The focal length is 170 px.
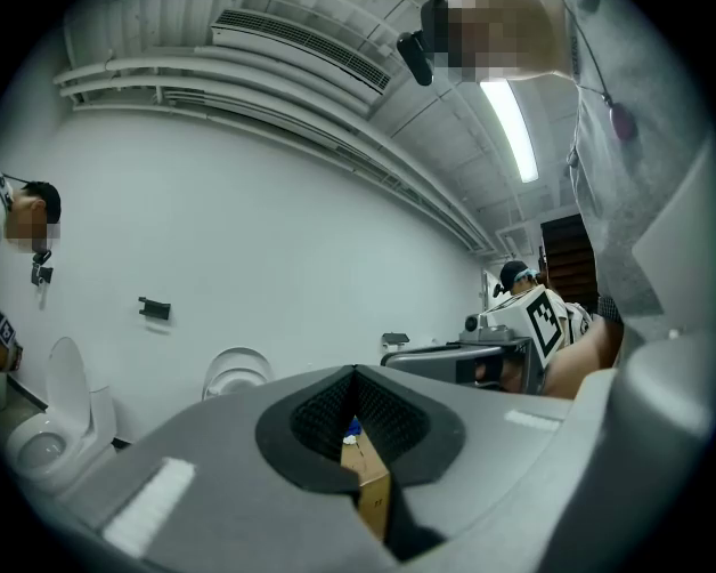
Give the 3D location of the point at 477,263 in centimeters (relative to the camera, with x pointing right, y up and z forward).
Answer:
(235.0, 44.8, 298.9)

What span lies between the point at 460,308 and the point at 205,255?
112.76 inches

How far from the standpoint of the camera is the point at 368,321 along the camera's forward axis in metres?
1.38

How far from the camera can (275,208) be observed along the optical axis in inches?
41.34

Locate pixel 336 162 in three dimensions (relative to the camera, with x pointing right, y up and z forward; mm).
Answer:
(-179, 1069, 1280)

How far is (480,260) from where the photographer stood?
3.11 meters

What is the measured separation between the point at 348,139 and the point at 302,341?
1517 millimetres

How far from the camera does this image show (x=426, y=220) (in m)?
2.10

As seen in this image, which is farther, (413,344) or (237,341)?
(413,344)

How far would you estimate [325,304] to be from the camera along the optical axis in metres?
1.19

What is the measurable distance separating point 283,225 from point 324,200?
1.372ft

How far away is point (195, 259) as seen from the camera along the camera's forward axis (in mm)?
753

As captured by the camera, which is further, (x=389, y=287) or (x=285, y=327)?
(x=389, y=287)

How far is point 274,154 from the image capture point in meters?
1.06

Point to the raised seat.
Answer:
(70, 387)

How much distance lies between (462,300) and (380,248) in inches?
67.38

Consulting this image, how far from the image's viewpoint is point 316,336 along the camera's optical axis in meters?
1.13
